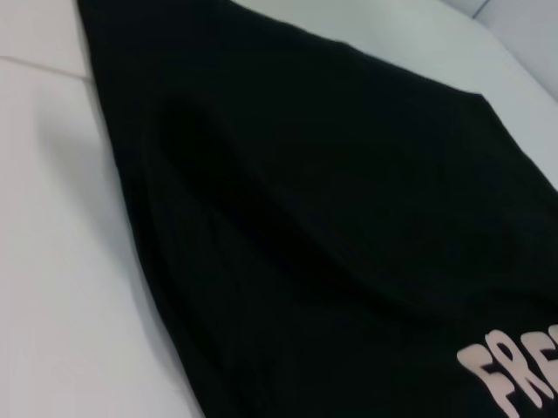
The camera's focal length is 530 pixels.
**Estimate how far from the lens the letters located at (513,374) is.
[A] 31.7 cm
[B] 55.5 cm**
[A]

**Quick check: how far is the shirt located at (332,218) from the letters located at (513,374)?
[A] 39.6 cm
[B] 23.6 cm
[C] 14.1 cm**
[C]

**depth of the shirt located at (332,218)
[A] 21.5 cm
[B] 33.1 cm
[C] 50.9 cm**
[B]

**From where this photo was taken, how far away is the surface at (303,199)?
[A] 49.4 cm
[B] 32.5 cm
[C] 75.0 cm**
[B]

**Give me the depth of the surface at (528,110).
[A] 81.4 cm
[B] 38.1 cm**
[A]

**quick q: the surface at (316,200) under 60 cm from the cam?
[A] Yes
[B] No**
[A]

